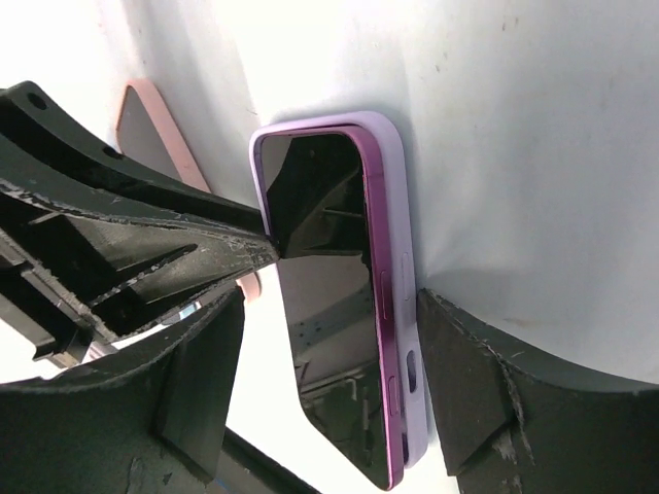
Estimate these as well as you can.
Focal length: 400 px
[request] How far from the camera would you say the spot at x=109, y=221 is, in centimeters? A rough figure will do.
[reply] It's 15 centimeters away.
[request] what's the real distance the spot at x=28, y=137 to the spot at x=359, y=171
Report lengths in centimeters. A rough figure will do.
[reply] That's roughly 14 centimeters.
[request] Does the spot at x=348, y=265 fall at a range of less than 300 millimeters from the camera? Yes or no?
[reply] Yes
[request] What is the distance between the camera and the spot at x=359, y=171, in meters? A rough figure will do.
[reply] Close to 0.13 meters.
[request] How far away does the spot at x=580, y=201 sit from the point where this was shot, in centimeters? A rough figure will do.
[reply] Roughly 10 centimeters from the viewpoint.
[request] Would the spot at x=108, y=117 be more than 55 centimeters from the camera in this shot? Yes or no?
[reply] No
